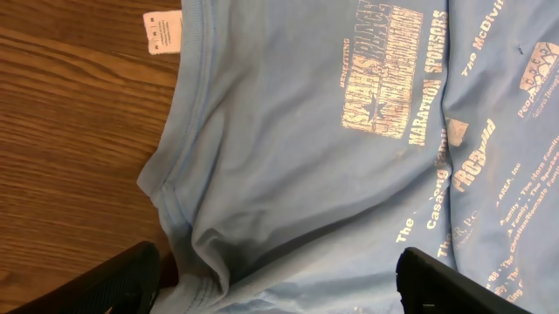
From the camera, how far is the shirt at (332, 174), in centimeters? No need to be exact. 21 cm.
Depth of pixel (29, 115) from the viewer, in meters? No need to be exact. 0.18 m.
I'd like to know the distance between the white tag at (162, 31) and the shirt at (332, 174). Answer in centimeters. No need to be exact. 15 cm.
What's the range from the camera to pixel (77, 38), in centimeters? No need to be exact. 18 cm.
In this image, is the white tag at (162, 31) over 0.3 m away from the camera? No.
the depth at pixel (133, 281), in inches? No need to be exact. 3 in.
